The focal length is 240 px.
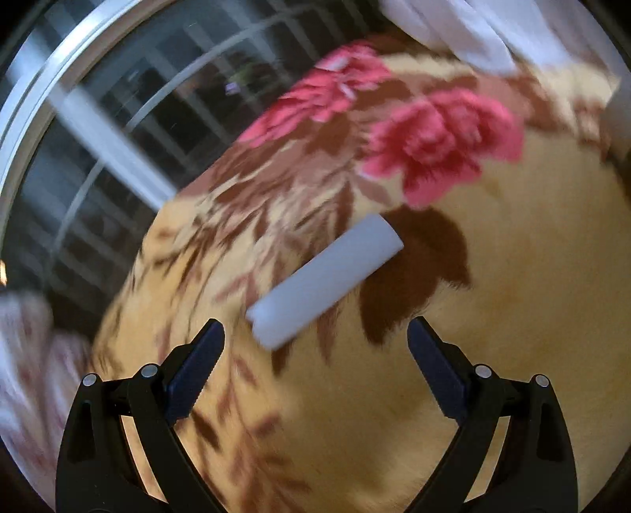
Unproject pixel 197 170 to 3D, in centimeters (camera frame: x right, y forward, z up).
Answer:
(-29.5, 52.2, 21.4)

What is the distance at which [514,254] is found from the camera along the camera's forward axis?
120mm

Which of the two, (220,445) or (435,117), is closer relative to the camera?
(220,445)

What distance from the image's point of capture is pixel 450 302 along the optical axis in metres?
0.13

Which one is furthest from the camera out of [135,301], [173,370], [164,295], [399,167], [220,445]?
[135,301]

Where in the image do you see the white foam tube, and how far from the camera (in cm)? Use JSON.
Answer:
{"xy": [325, 281], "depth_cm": 15.6}

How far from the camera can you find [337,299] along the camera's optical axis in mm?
159

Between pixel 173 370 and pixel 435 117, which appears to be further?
pixel 435 117

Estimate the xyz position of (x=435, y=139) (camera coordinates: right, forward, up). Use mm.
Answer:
(118, 200, 117)

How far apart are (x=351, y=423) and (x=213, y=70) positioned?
2.157 feet

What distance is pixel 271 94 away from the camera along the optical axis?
50.8 centimetres

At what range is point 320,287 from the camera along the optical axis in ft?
0.51

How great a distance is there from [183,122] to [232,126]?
0.12 m

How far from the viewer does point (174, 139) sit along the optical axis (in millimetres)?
450

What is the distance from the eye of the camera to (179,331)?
224 millimetres

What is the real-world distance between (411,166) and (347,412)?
0.20 m

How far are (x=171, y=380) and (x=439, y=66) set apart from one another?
511 mm

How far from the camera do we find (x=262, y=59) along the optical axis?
1.454ft
